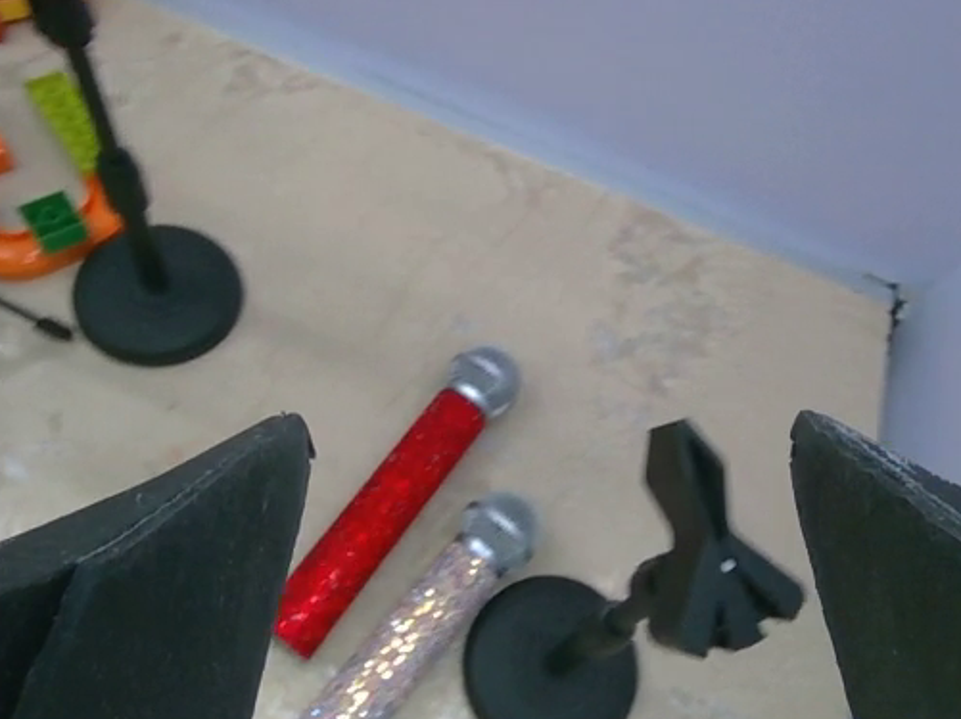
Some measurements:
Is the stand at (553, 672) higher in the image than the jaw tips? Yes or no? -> no
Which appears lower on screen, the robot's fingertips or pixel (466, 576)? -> pixel (466, 576)
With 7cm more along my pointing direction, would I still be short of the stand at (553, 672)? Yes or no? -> yes
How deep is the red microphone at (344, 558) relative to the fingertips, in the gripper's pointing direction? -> 155mm
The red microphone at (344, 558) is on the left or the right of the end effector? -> left
